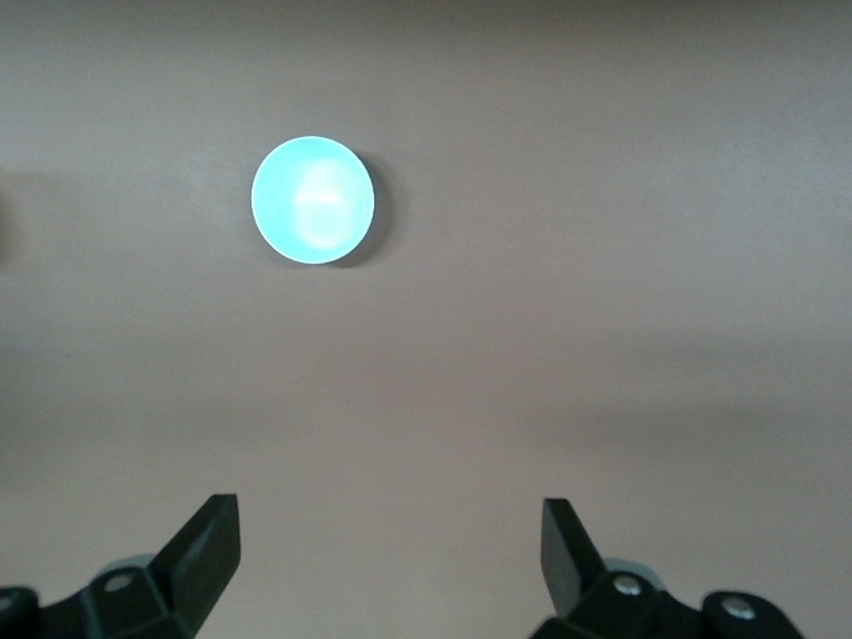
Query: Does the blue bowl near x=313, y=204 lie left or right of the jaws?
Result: Left, I think.
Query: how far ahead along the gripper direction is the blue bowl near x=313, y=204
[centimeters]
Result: 38.7cm.
